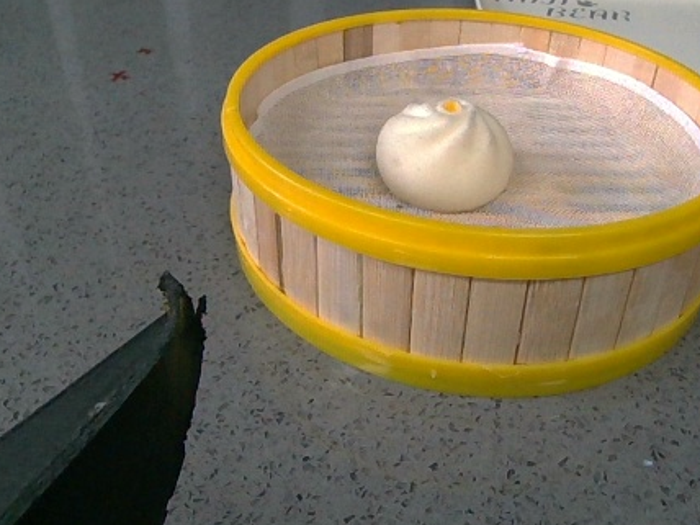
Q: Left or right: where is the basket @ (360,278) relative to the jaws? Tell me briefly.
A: Should be left.
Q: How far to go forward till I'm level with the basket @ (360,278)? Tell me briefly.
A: The basket @ (360,278) is 3.5 inches ahead.
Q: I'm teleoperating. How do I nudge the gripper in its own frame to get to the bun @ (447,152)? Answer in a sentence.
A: It's 0.2 inches to the right, 1.9 inches down and 6.1 inches forward in the gripper's frame.
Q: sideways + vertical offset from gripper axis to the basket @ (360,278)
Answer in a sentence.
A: It's 1.0 inches to the left and 2.3 inches down in the gripper's frame.
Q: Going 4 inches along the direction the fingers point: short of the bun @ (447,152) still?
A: yes
